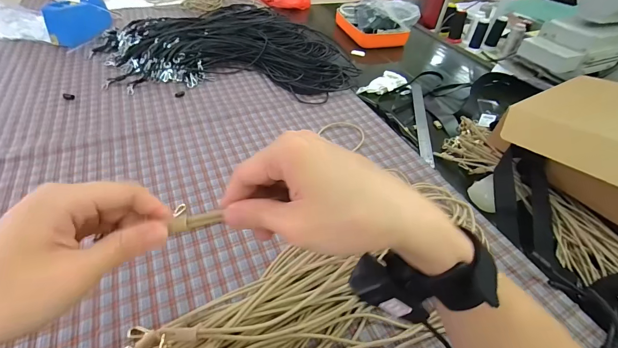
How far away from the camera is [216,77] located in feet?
2.527

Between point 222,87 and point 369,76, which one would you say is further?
point 369,76

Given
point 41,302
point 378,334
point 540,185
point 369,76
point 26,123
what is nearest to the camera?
point 41,302

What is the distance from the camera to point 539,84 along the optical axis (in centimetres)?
80.3

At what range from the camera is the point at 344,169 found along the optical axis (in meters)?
0.182

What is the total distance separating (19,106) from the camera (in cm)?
64.6

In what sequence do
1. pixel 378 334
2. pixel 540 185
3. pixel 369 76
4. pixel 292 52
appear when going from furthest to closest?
pixel 369 76
pixel 292 52
pixel 540 185
pixel 378 334

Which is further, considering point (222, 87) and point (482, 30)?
point (482, 30)

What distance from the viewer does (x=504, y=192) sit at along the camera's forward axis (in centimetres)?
50.6

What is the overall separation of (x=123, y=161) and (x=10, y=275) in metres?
0.420

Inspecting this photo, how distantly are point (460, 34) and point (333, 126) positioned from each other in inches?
35.64

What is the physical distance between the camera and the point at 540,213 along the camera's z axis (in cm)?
49.7

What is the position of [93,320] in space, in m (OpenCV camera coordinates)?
(-0.251, 0.170, 0.353)

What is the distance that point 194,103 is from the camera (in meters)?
0.680

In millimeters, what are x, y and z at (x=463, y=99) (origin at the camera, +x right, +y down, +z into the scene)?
(404, -195, 793)

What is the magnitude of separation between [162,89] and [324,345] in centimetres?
65.3

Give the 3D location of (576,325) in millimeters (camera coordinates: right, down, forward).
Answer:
(324, 184, 367)

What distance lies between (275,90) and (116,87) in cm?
37.1

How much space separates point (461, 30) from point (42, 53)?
1.400 meters

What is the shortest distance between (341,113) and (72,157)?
527mm

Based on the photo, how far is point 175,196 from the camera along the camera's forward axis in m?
0.488

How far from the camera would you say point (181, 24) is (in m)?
0.852

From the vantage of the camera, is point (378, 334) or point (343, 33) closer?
point (378, 334)
